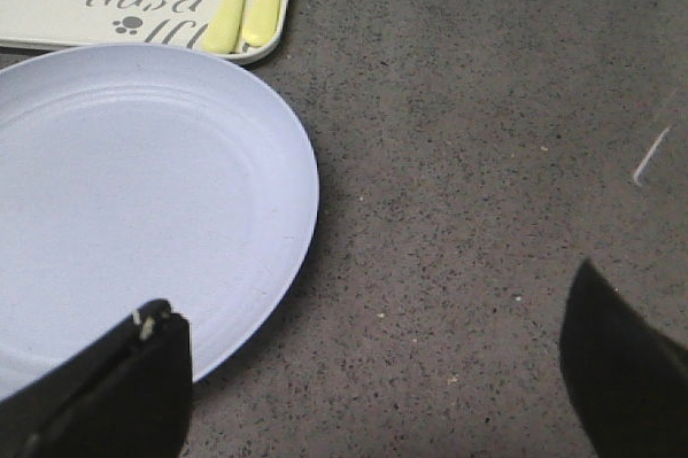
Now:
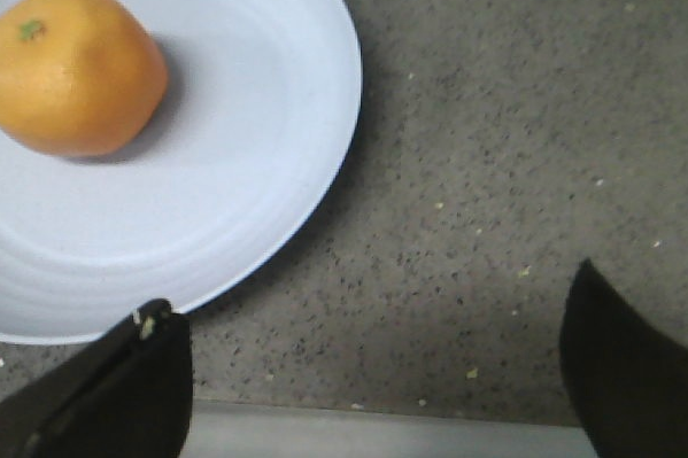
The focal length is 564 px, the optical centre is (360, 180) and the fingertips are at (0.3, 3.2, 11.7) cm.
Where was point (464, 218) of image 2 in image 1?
[402, 328]
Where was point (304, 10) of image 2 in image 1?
[272, 137]
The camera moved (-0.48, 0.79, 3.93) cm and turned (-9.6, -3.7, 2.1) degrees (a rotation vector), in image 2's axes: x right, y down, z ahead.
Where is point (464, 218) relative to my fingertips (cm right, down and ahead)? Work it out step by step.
Match in image 1: (402, 328)
Lens distortion: small
Without the rotation = (402, 328) rotated by (9.6, 3.7, -2.1) degrees = (441, 229)
Parallax in x = 441 - 464 = -23 px
Pixels from centre = 441 - 360 = 81 px
Depth = (focal length * move right - pixels from centre * move ahead) / parallax = (564 * (-0.48) - 81 * 3.93) / (-23) = (-270.72 - 318.33) / (-23) = -589.05 / (-23) = 25.6 cm
Right of the camera = (x - centre x) * depth / focal length = (464 - 360) * 25.6 / 564 = 4.7 cm
Down from the camera = (y - centre y) * depth / focal length = (218 - 180) * 25.6 / 564 = 1.7 cm
From the fingertips = (right, down, depth) - fingertips = (4.7, 1.7, 25.6) - (0.3, 3.2, 11.7) = (4.4, -1.5, 13.9) cm
Between the fingers? no
